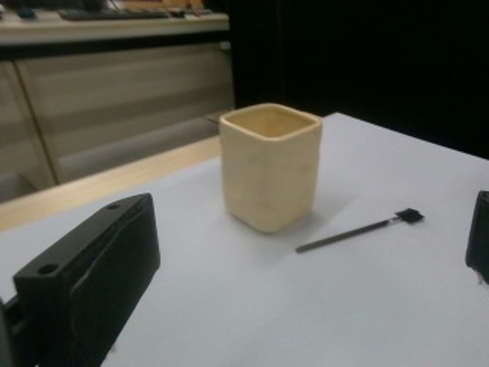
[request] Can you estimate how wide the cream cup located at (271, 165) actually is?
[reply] 9.6cm
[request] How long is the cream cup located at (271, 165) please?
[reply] 14.0cm
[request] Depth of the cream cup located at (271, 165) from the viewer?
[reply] 30.0cm
